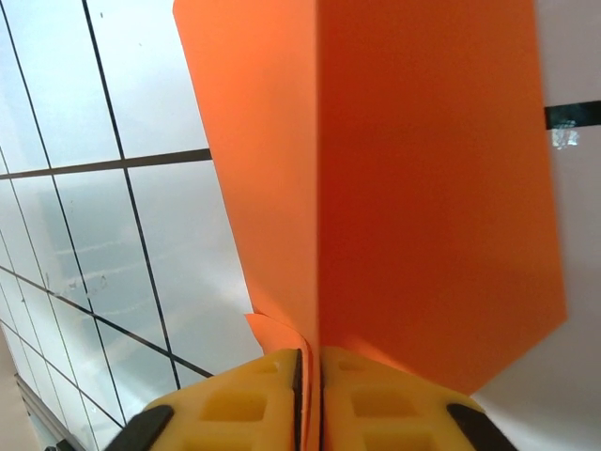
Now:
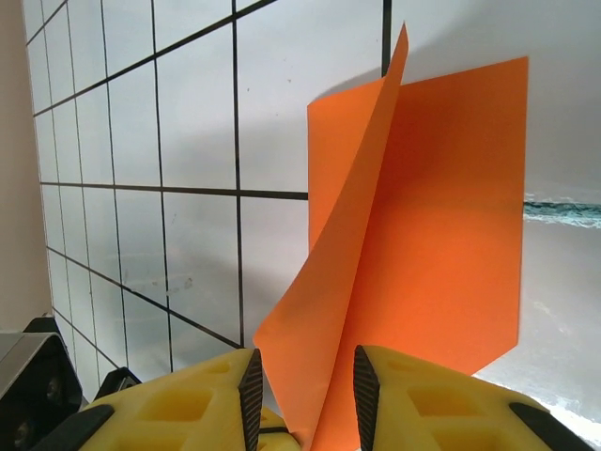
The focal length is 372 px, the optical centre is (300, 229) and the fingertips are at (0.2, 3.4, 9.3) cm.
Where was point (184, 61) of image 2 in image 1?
out of view
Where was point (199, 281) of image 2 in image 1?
[112, 279]
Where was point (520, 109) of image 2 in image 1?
out of view
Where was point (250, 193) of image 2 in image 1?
[140, 161]
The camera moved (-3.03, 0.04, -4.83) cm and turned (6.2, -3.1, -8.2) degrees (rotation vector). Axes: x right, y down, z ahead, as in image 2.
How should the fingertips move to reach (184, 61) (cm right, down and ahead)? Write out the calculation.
Same point in image 1: out of view, so can't triangulate
Depth ≈ 25.1 cm
Right of the camera = (x − centre x) × depth / focal length = (184 − 300) × 25.1 / 372 = -7.8 cm
Down from the camera = (y − centre y) × depth / focal length = (61 − 229) × 25.1 / 372 = -11.3 cm
Offset = (right, down, depth) − fingertips = (-7.8, -11.3, 25.1) − (0.2, 3.4, 9.3) = (-8.0, -14.7, 15.8) cm
If I closed now, would that point be between the fingertips? no
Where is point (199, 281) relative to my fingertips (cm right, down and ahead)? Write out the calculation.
Same point in image 1: (112, 279)
Lens distortion: small
With the camera's turn undone = (112, 279) rotated by (-6.2, 3.1, 8.2) degrees = (126, 293)
Disparity in x = 126 − 199 = -73 px
Pixels from centre = 126 − 300 = -174 px
Depth = (focal length × move right − pixels from centre × move ahead) / disparity = (372 × (-3.03) − (-174) × (-4.83)) / (-73) = (-1127.16 − 840.42) / (-73) = -1967.58 / (-73) = 27.0 cm
Right of the camera = (x − centre x) × depth / focal length = (199 − 300) × 27.0 / 372 = -7.3 cm
Down from the camera = (y − centre y) × depth / focal length = (281 − 229) × 27.0 / 372 = 3.8 cm
Offset = (right, down, depth) − fingertips = (-7.3, 3.8, 27.0) − (0.2, 3.4, 9.3) = (-7.5, 0.4, 17.7) cm
If I closed now, would that point be between the fingertips? no
